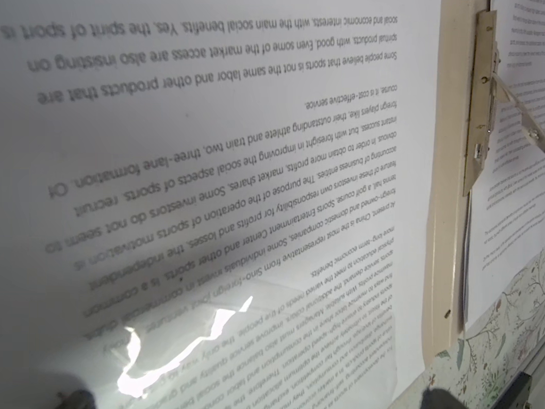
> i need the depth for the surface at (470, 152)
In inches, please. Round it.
~9 inches.
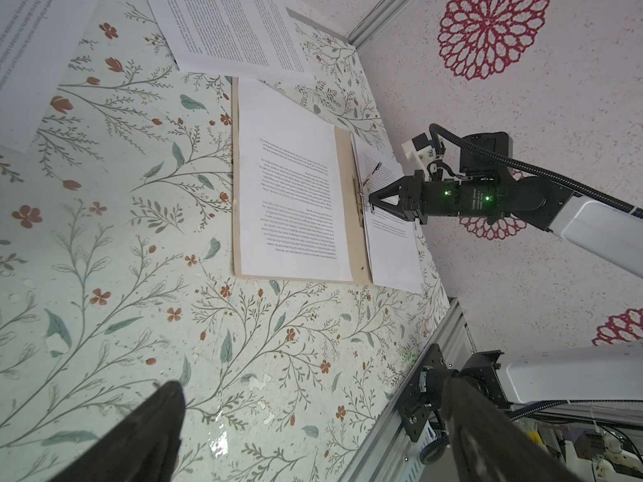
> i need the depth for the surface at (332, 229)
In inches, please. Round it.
~19 inches.
